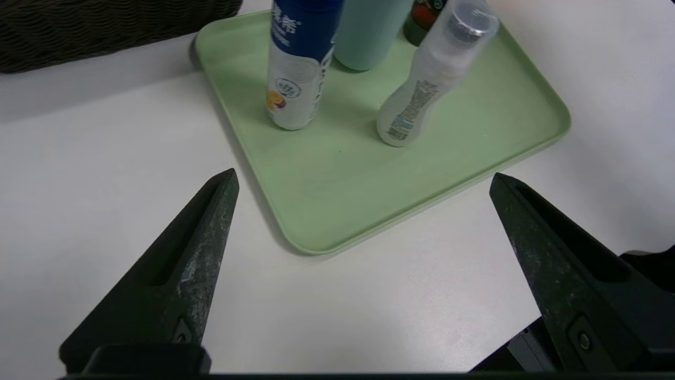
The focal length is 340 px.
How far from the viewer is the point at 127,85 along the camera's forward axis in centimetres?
32.0

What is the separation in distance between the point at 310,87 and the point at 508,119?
10.24 inches

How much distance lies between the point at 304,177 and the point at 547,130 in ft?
1.011

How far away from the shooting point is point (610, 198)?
1.293 ft

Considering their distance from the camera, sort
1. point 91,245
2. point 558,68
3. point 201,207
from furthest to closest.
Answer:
point 558,68, point 91,245, point 201,207

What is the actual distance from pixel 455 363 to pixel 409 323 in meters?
0.051

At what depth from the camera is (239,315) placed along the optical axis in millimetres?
268

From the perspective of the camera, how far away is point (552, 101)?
1.397 ft

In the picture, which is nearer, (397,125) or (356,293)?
(356,293)

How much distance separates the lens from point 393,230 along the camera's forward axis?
1.059 feet

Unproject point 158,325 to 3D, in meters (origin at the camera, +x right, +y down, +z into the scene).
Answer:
(-0.035, 0.026, 0.066)

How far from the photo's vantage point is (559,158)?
401 mm

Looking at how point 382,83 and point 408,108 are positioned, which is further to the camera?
point 382,83

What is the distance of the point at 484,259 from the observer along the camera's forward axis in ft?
1.087

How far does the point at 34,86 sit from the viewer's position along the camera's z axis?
0.301 m

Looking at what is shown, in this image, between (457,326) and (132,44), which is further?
(132,44)

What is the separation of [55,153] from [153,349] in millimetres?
308

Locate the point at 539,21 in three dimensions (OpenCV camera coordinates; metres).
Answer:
(0.297, -0.250, 0.493)

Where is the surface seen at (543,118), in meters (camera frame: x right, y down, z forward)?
(0.256, -0.091, 0.418)

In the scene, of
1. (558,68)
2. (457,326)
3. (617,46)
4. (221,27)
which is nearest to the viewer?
(457,326)

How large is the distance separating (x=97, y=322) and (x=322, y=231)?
242mm

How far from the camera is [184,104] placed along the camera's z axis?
32.5cm

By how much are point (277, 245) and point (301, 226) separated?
0.088 feet
